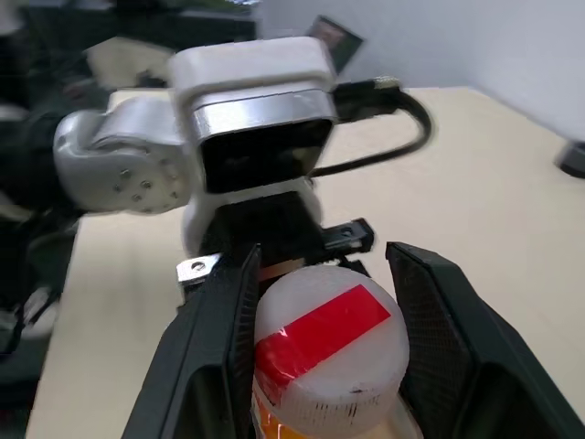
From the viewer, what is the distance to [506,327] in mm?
65

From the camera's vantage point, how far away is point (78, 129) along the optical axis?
204 millimetres

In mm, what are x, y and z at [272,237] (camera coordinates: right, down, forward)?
(-7, 6, 142)

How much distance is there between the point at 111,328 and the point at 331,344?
23.8cm

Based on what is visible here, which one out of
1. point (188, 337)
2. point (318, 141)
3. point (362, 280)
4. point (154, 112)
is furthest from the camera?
point (154, 112)

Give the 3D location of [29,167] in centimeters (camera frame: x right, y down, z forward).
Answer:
(-15.4, -3.2, 20.8)

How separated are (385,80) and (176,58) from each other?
0.072 metres

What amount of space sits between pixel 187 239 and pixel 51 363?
0.162 meters

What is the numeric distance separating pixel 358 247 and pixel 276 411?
0.086 m

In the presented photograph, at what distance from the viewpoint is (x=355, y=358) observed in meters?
0.077

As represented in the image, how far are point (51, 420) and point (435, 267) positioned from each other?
0.818 ft

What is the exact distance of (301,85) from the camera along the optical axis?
0.106 meters

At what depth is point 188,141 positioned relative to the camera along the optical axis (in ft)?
0.358

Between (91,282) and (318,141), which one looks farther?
(91,282)

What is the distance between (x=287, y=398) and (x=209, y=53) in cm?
9.2

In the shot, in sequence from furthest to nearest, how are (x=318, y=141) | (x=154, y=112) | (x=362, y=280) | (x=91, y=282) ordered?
(x=91, y=282), (x=154, y=112), (x=318, y=141), (x=362, y=280)

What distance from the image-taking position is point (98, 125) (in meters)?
0.213

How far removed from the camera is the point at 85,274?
0.985ft

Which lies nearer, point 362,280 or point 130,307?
point 362,280

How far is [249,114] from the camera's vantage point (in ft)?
0.332

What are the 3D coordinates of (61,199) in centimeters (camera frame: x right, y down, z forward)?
(-14.5, -1.4, 22.5)

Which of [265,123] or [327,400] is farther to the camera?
[265,123]

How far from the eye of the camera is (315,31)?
91.2cm
